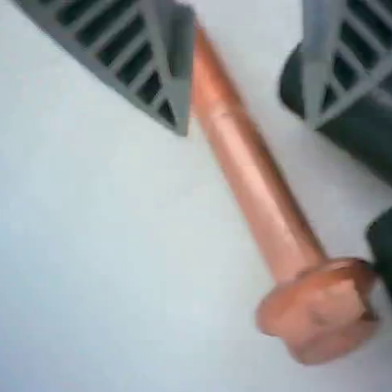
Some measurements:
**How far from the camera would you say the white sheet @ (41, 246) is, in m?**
0.151 m.

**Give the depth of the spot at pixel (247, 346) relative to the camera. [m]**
0.186 m.

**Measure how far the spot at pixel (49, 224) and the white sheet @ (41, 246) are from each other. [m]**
0.011 m.

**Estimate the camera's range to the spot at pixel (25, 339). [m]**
0.165 m.

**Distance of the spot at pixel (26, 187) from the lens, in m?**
0.145 m.

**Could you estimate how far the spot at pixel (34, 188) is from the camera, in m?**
0.145 m.

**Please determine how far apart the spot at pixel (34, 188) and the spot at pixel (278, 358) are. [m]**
0.143 m.

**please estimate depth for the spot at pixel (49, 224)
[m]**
0.149 m.

